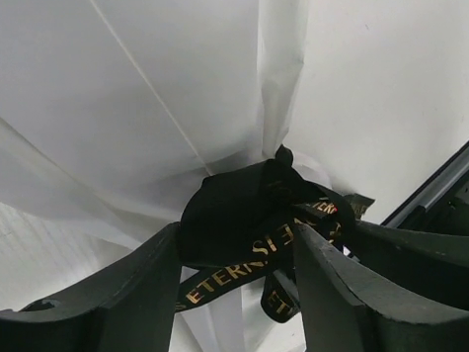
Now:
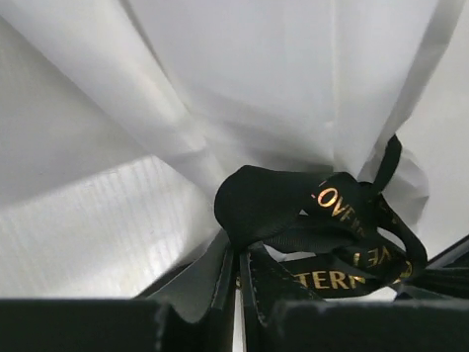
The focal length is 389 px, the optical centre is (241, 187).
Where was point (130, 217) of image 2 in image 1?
[43, 267]
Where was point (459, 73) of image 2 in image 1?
[350, 68]
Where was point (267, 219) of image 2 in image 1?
moved
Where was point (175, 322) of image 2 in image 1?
on the gripper
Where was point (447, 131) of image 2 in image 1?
[351, 122]
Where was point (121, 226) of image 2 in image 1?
[36, 278]
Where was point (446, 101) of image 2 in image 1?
[344, 96]
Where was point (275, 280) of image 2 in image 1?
on the gripper
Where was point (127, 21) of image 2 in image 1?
out of view
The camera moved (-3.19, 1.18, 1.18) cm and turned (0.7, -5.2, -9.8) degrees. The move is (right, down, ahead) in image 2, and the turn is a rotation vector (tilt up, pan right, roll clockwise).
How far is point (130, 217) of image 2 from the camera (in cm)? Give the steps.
In image 1: (43, 267)
Lens distortion: small
With the camera's turn undone = (43, 267) rotated by (-0.7, 5.2, 9.8) degrees = (75, 238)
Disparity in x = 75 − 130 = -55 px
Pixels from centre = 75 − 241 = -166 px
Depth = (focal length × move right − pixels from centre × move ahead) ÷ disparity = (389 × (-3.19) − (-166) × 1.18) ÷ (-55) = (-1240.91 − (-195.88)) ÷ (-55) = -1045.03 ÷ (-55) = 19.0 cm
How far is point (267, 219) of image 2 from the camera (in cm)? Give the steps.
In image 1: it moved, so can't triangulate
Estimated depth ≈ 13.9 cm
